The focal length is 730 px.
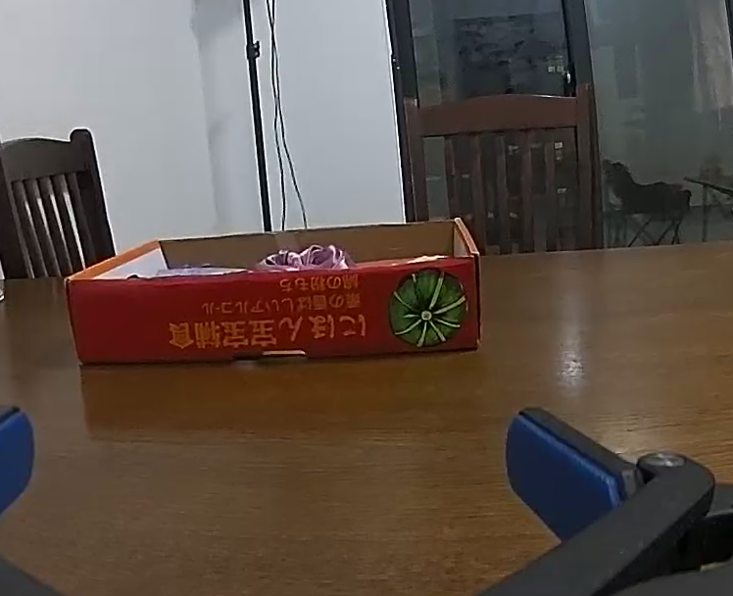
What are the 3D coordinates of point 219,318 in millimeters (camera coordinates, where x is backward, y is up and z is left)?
(-555, -16, 113)

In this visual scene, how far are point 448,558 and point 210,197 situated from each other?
2071 millimetres

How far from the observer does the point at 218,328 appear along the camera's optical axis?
55.8 cm

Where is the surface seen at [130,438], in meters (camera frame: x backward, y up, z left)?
(-0.419, -0.087, 0.140)

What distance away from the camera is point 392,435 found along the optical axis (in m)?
0.406

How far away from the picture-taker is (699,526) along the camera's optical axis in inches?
3.27

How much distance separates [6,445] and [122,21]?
1.760 meters

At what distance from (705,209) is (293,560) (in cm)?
230.2

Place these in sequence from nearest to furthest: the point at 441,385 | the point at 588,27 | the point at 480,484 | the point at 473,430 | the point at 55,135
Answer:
the point at 480,484 → the point at 473,430 → the point at 441,385 → the point at 55,135 → the point at 588,27

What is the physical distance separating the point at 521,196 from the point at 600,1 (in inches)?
37.33

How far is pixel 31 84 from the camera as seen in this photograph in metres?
1.256

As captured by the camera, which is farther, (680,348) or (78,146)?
(78,146)

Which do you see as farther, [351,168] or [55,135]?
[351,168]

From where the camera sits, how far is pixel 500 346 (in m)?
0.551

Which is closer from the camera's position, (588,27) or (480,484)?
(480,484)

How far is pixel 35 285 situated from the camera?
94.2cm

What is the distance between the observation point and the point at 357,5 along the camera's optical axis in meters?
2.094

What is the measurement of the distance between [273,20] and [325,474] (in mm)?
1985

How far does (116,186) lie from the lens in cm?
161.8

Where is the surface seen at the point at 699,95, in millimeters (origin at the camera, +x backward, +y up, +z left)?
(-2137, 629, -1100)

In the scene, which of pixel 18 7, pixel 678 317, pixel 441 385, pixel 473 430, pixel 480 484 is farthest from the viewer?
pixel 18 7

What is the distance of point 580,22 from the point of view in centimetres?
209.6

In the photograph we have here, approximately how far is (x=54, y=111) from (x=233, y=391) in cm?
109.9
